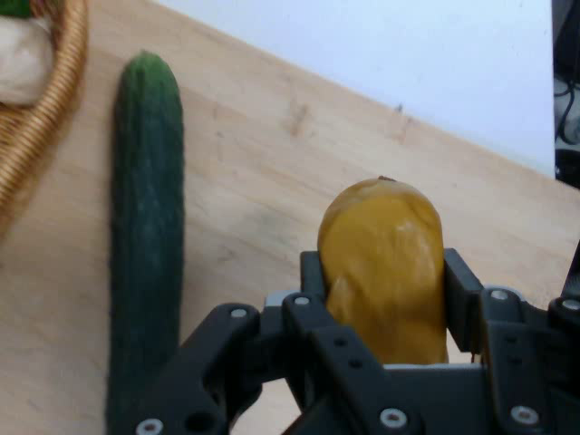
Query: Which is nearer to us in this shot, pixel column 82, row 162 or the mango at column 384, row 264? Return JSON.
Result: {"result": "mango at column 384, row 264"}
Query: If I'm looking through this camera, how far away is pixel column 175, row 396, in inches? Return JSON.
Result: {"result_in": 4.2}
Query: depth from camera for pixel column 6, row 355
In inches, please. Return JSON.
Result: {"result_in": 11.7}
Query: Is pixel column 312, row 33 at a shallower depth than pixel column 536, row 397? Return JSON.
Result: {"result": false}
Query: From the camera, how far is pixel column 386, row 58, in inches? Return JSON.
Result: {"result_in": 14.1}
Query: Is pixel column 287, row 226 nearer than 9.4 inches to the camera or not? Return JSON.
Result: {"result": false}
